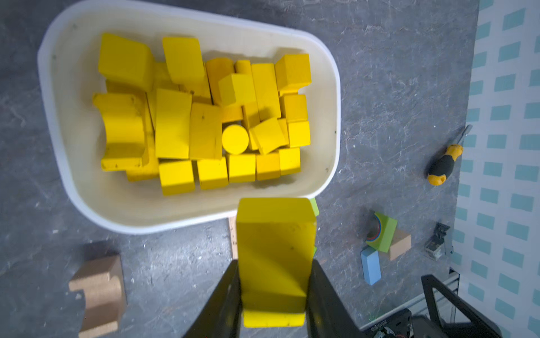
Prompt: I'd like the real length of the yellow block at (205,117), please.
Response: 54mm

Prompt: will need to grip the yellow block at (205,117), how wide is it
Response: 30mm

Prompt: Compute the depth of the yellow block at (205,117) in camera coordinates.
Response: 188mm

